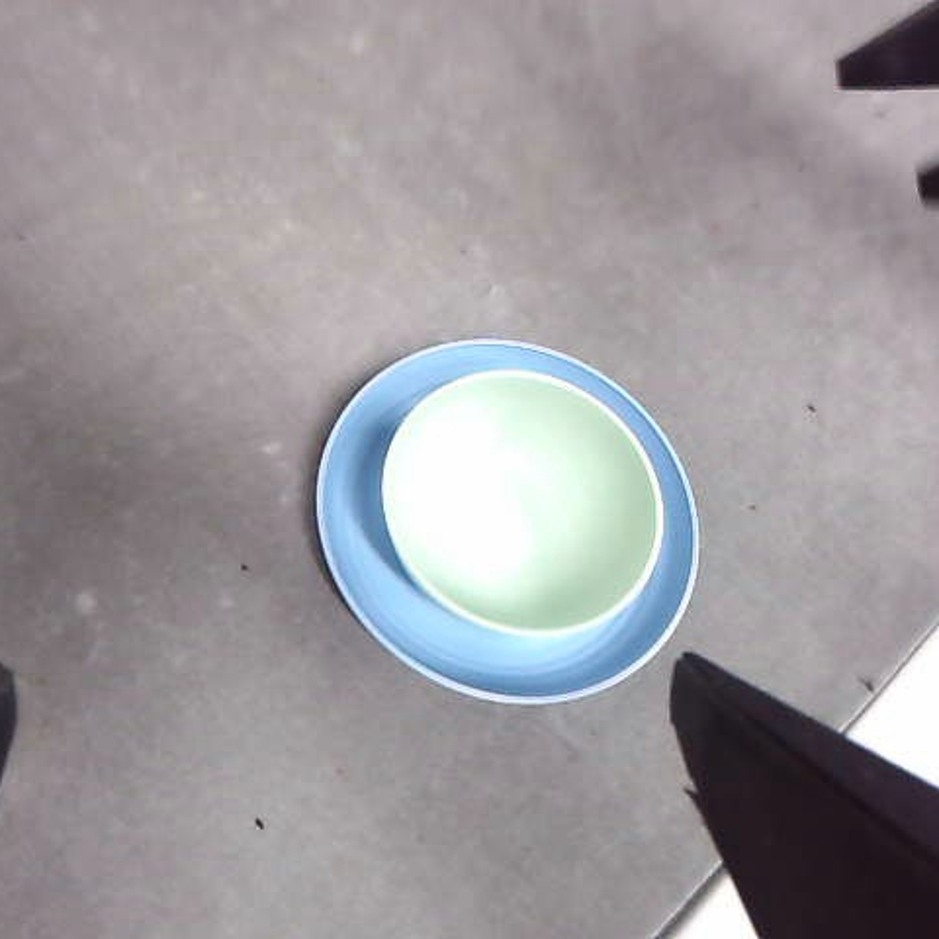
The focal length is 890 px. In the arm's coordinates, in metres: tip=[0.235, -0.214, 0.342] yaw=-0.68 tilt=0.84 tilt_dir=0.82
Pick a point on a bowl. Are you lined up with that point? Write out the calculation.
Bowl: pixel (521, 501)
Where the gripper would land if lowered vertically: (306, 858)
Error right in the picture ≈ 0.116 m
Error up in the picture ≈ 0.178 m
Picture right, in the arm's axes = (cos(yaw), sin(yaw)) = (cos(-0.68), sin(-0.68)) = (0.778, -0.629)
Picture up, in the arm's axes = (-sin(yaw), cos(yaw)) = (0.629, 0.778)
Move = error right · picture right + error up · picture up = 0.116 · (0.778, -0.629) + 0.178 · (0.629, 0.778) = (0.202, 0.066) m
Target = tip + move = (0.235, -0.214) + (0.202, 0.066) = (0.437, -0.148) m
Distance to move = √(0.202² + 0.066²) = 0.213 m
Lined up (within 0.02 m)? 0.213 ≥ 0.02, so no
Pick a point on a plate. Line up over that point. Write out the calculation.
Plate: pixel (362, 568)
Where the gripper would land if lowered vertically: (306, 858)
Error right in the picture ≈ 0.027 m
Error up in the picture ≈ 0.135 m
Picture right, in the arm's axes = (cos(yaw), sin(yaw)) = (cos(-0.68), sin(-0.68)) = (0.778, -0.629)
Picture up, in the arm's axes = (-sin(yaw), cos(yaw)) = (0.629, 0.778)
Move = error right · picture right + error up · picture up = 0.027 · (0.778, -0.629) + 0.135 · (0.629, 0.778) = (0.106, 0.088) m
Target = tip + move = (0.235, -0.214) + (0.106, 0.088) = (0.341, -0.126) m
Distance to move = √(0.106² + 0.088²) = 0.138 m
Lined up before the move (within 0.02 m)? 0.138 ≥ 0.02, so no
